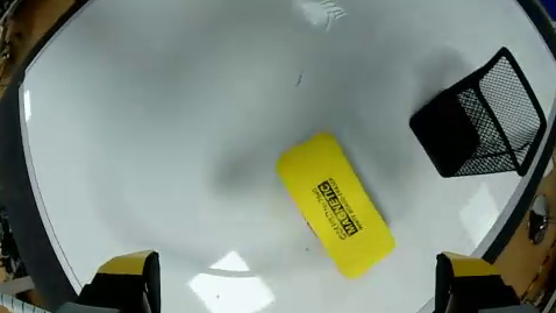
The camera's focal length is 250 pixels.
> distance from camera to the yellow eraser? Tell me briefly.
Close to 6.9 inches.
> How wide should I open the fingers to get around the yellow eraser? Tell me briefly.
Just about 1.9 inches.
